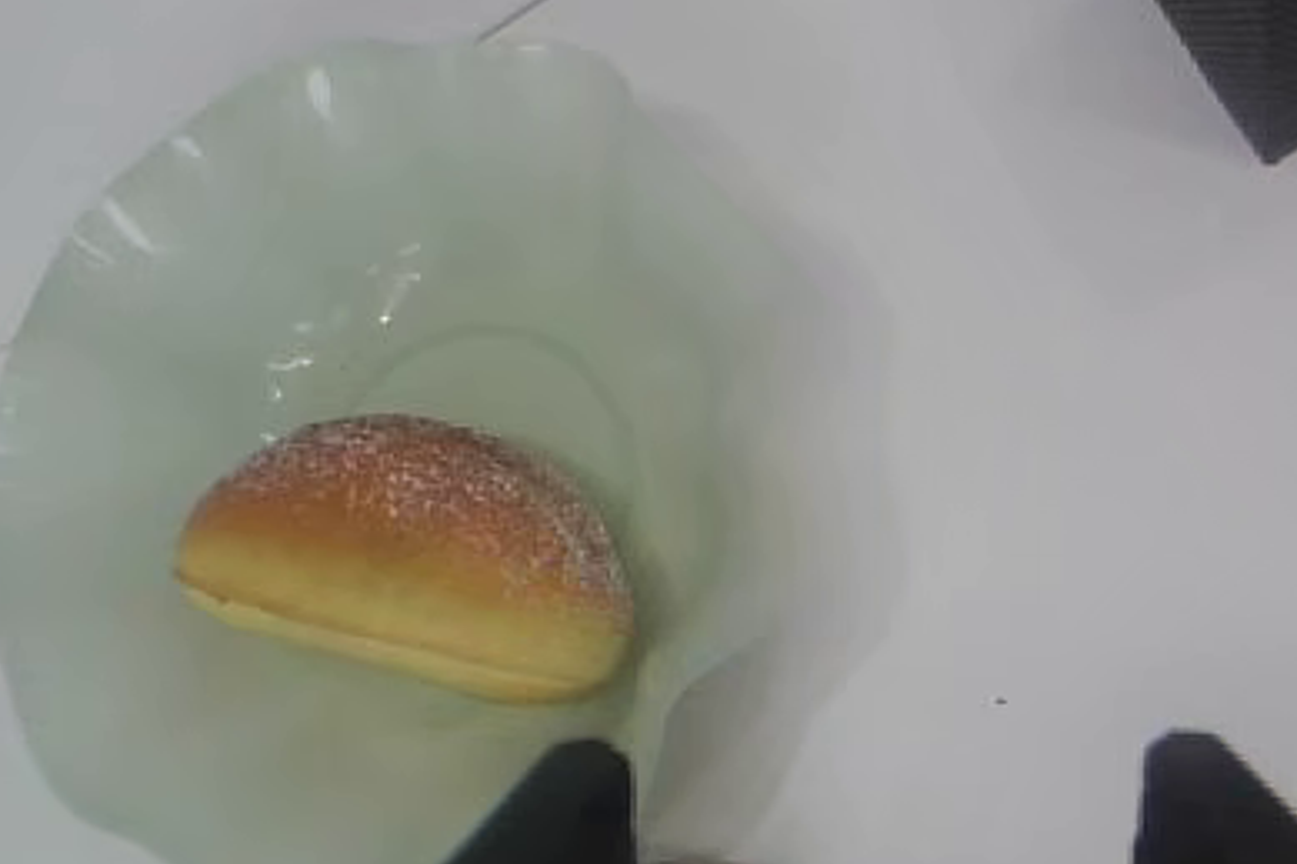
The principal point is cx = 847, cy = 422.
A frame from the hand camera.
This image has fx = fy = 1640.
### Please state where the bread is relative to the camera as three numbers (x, y, z) in cm, using axes x right, y down, z forward.
-9.8, 2.8, 37.7

